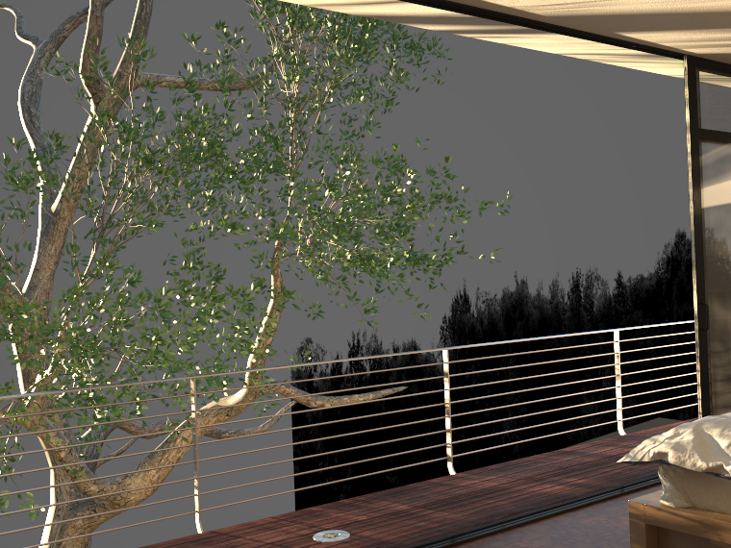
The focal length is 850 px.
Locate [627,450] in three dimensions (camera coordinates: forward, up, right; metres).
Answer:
(5.57, -1.17, 1.74)

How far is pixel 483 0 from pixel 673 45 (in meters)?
1.47

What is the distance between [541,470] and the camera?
513 cm

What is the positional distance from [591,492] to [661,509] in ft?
4.16

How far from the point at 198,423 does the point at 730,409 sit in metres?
7.52

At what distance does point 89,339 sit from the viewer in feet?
20.0

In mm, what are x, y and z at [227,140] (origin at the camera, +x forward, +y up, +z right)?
(8433, 1311, -1351)

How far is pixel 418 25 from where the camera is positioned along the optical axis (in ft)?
15.5

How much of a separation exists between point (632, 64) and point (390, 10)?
220 centimetres

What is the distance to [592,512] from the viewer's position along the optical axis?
13.9 feet

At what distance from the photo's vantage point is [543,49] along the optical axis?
17.3 feet

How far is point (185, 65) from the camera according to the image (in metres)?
8.04

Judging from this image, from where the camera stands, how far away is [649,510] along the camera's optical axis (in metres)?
3.38

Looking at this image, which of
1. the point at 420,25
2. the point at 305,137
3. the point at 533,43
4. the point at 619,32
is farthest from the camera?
the point at 305,137

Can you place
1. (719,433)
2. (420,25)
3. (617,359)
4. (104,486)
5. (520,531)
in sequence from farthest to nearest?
(104,486), (617,359), (420,25), (520,531), (719,433)

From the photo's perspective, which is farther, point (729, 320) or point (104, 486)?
point (104, 486)

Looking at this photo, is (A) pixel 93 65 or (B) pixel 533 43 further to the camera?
(A) pixel 93 65

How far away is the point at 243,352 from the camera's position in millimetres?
7658

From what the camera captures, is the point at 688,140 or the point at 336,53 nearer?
the point at 688,140

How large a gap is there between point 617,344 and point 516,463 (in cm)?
140

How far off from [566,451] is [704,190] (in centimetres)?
193

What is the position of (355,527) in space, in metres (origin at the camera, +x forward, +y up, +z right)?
(4.17, -1.24, -0.05)

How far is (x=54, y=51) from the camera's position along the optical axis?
1386cm
